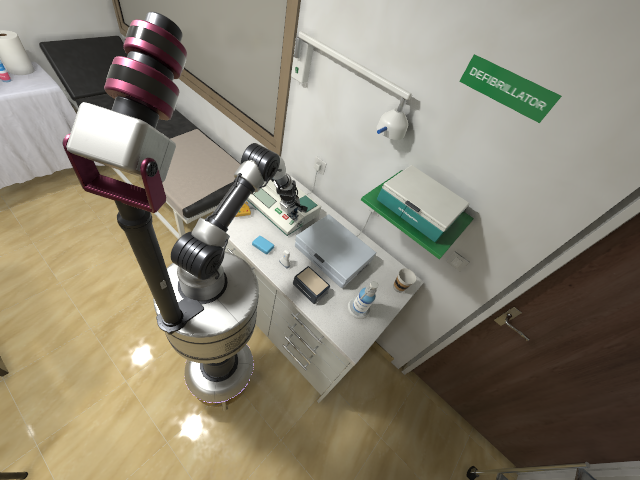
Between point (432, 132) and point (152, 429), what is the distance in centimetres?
212.5

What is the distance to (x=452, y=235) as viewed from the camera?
1179 millimetres

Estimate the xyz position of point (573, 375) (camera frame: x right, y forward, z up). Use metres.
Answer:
(1.167, 1.389, -0.624)

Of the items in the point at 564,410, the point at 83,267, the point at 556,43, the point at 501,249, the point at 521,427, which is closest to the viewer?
the point at 556,43

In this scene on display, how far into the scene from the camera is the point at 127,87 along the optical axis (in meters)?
0.463

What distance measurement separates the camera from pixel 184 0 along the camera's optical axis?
72.95 inches

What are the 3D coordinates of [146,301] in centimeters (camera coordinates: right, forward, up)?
(-124.5, 216.4, -44.1)

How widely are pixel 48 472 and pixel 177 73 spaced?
2.099 metres

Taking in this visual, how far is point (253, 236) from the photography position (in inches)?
62.18

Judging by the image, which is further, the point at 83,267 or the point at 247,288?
the point at 83,267

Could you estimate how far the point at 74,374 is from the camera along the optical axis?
5.916 ft

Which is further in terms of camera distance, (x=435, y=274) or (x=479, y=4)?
(x=435, y=274)

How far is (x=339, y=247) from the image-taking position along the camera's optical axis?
1.521 metres

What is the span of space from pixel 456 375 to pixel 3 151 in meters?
3.450

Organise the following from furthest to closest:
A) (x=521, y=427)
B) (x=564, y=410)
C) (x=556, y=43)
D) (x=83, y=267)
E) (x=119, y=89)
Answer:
1. (x=83, y=267)
2. (x=521, y=427)
3. (x=564, y=410)
4. (x=556, y=43)
5. (x=119, y=89)

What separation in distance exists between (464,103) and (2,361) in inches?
108.18

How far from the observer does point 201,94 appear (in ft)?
7.182

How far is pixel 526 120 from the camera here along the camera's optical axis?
0.994 metres

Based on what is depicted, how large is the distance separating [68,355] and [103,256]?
29.48 inches

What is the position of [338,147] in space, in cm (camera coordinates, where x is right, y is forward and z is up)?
(9.7, 158.9, 48.7)

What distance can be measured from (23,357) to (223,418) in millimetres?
1249

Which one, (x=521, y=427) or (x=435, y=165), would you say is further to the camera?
(x=521, y=427)

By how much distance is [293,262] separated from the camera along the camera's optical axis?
5.012 feet
